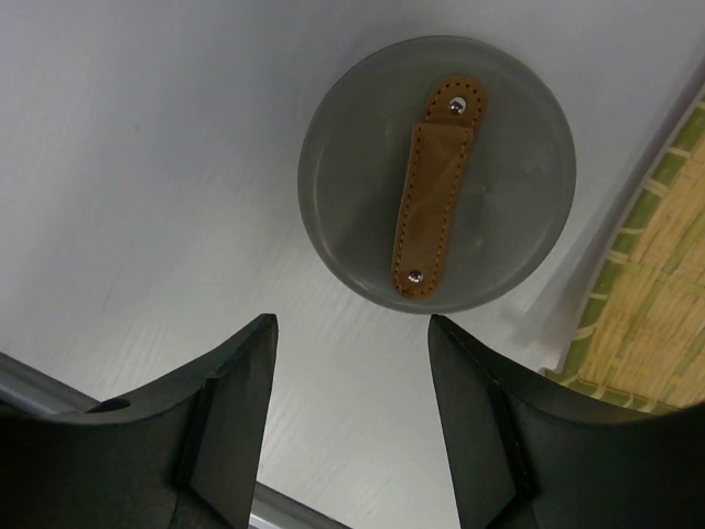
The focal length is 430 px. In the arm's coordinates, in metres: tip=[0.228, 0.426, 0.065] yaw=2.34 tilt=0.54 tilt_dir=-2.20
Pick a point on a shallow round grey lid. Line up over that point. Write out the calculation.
Shallow round grey lid: at (514, 197)
Spot straight below the gripper: (360, 290)
Offset right in the picture ~ 0.057 m
Offset up in the picture ~ 0.039 m
Picture right, in the arm's axes = (cos(yaw), sin(yaw)) = (cos(2.34), sin(2.34)) = (-0.696, 0.718)
Picture up, in the arm's axes = (-sin(yaw), cos(yaw)) = (-0.718, -0.696)
Move = offset right * picture right + offset up * picture up = 0.057 * (-0.696, 0.718) + 0.039 * (-0.718, -0.696) = (-0.068, 0.014) m
Goal = tip + move = (0.228, 0.426) + (-0.068, 0.014) = (0.160, 0.440) m
Distance to move = sqrt((-0.068)**2 + 0.014**2) = 0.069 m
Lined up before moving (within 0.02 m)? 0.069 >= 0.02, so no
